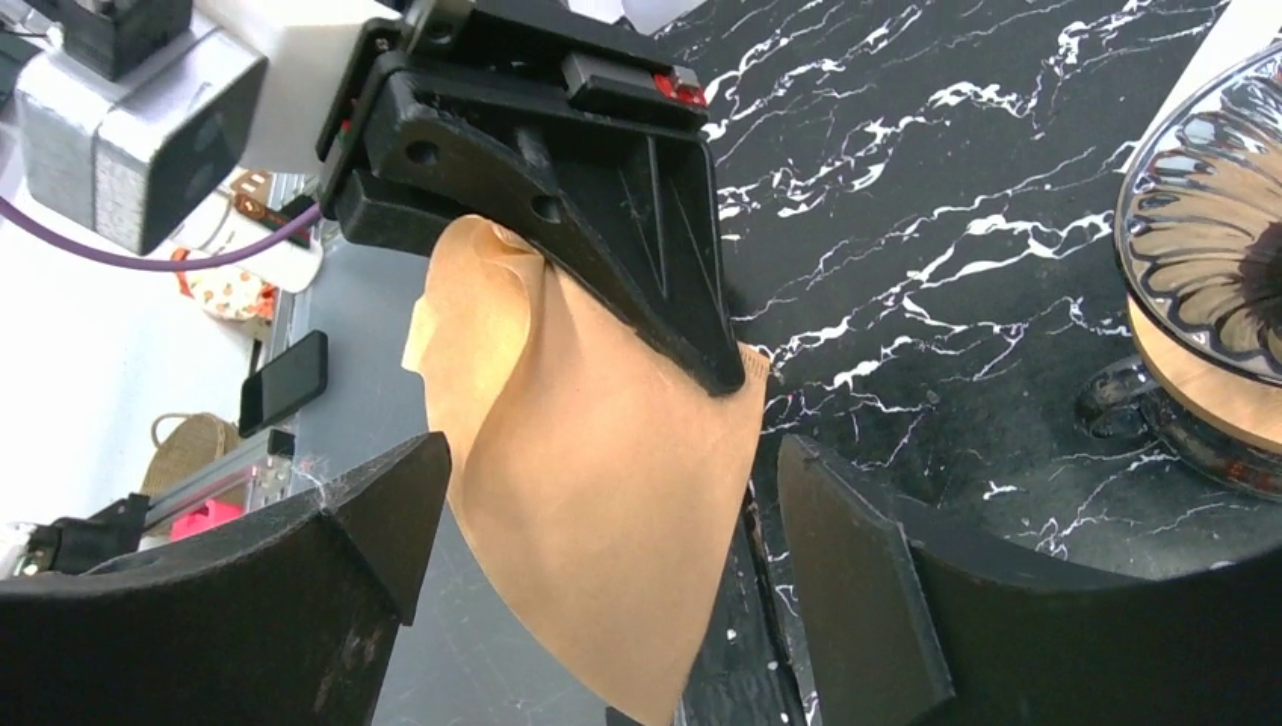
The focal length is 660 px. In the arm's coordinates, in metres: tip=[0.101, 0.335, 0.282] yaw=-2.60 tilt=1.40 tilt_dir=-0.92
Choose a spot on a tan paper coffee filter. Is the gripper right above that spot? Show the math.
Tan paper coffee filter: at (602, 454)
Spot straight below the gripper: (710, 502)
Error right in the picture ≈ -0.014 m
Error up in the picture ≈ 0.007 m
Picture right, in the arm's axes = (cos(yaw), sin(yaw)) = (cos(-2.60), sin(-2.60)) = (-0.857, -0.516)
Picture up, in the arm's axes = (-sin(yaw), cos(yaw)) = (0.516, -0.857)
Move = error right · picture right + error up · picture up = -0.014 · (-0.857, -0.516) + 0.007 · (0.516, -0.857) = (0.016, 0.001) m
Target = tip + move = (0.101, 0.335) + (0.016, 0.001) = (0.117, 0.336) m
Distance to move = √(0.016² + 0.001²) = 0.016 m
Lined up (within 0.02 m)? 0.016 < 0.02, so yes
